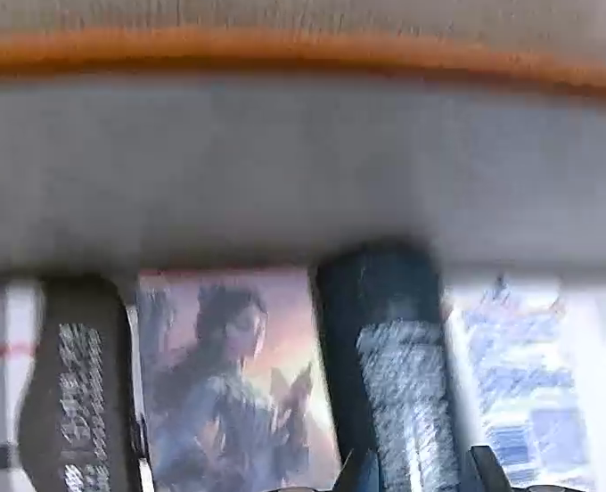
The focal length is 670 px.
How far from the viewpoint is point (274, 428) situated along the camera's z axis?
18.9 centimetres

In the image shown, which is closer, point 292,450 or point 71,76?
point 71,76

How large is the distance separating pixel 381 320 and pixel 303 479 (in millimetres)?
54

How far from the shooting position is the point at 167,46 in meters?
0.140

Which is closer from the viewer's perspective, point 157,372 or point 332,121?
point 332,121

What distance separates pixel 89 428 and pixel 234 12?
0.426 feet

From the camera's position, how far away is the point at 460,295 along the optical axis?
235 millimetres

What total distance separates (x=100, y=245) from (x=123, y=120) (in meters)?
0.053

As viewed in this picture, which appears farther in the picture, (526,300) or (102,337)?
(526,300)

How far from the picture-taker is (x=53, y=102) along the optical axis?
0.147 m

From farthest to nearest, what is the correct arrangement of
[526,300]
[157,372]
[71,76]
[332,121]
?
1. [526,300]
2. [157,372]
3. [332,121]
4. [71,76]

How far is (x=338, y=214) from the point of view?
200 millimetres

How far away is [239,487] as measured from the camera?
179mm

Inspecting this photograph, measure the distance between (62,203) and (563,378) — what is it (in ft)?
0.567

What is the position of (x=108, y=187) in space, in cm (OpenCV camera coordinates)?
(-5.3, -1.6, 17.6)

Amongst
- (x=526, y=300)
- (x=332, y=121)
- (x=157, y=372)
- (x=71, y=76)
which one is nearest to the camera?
(x=71, y=76)

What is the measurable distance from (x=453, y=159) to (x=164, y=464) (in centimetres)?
11.7

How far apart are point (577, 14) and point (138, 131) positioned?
16.1cm

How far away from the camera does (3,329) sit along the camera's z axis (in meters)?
0.194

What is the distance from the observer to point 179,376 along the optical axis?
0.193 m

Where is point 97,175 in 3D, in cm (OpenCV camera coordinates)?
(-5.4, -1.9, 17.1)

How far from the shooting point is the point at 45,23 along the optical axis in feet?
0.614

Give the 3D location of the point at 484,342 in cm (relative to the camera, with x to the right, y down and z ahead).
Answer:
(6.2, 3.3, 22.4)
